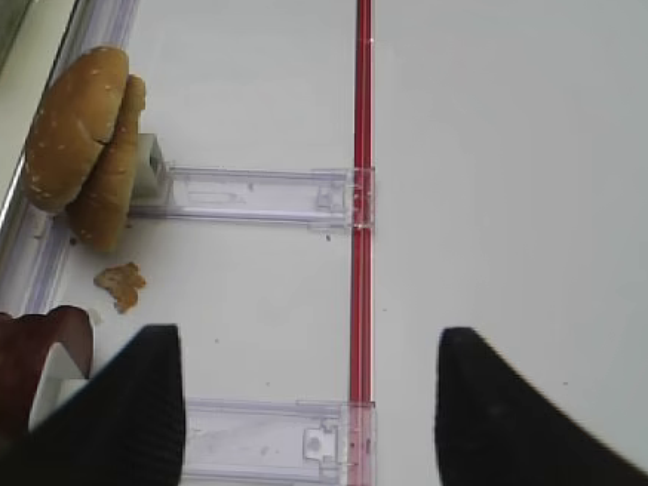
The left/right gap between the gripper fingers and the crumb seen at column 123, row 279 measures 9.4 cm to the left.
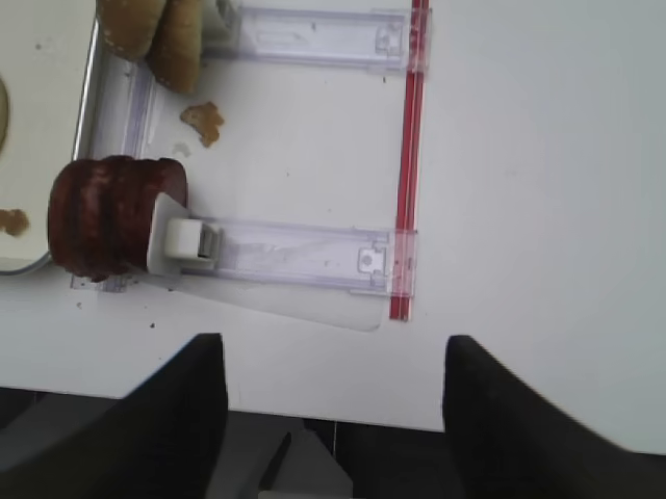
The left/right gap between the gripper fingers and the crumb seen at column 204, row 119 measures 7.6 cm to the left.
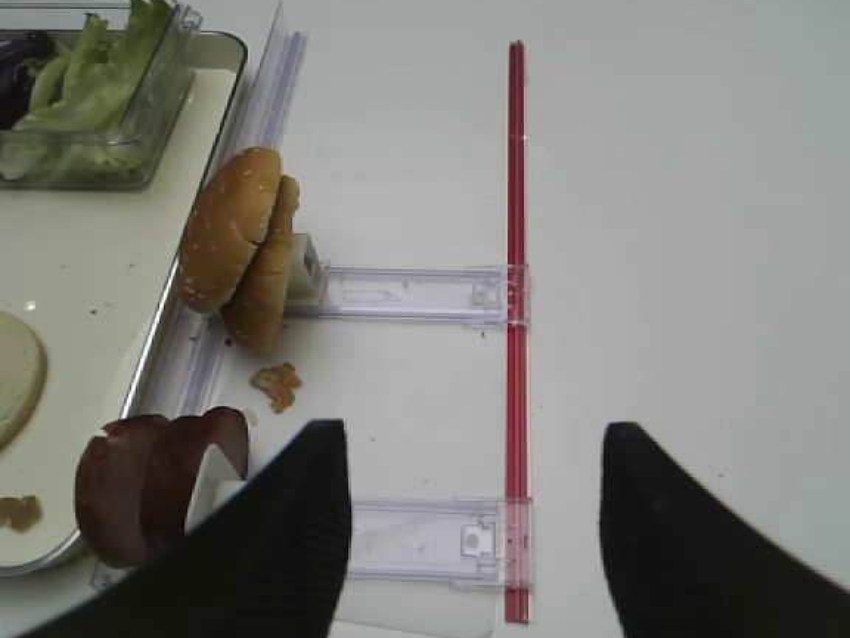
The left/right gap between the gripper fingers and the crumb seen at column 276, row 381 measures 10.1 cm to the left.
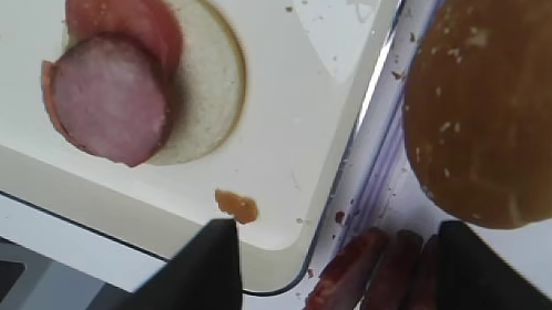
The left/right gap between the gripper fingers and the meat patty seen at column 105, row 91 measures 10.0 cm to the left.
